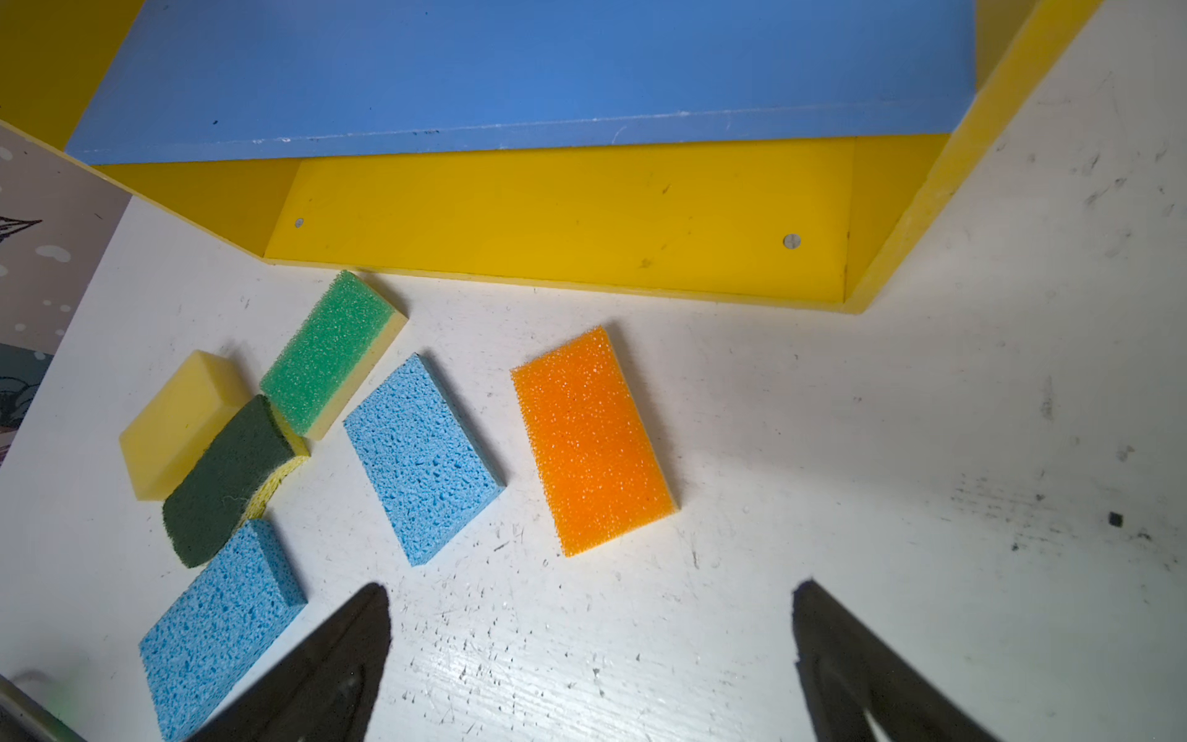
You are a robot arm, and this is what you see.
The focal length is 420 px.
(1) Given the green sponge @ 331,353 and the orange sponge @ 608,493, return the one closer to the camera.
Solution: The orange sponge
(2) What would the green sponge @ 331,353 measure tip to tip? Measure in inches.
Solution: 4.5 in
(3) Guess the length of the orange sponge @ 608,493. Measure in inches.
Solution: 4.4 in
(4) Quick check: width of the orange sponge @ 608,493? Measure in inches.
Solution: 2.7 in
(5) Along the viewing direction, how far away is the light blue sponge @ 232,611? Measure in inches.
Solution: 11.6 in
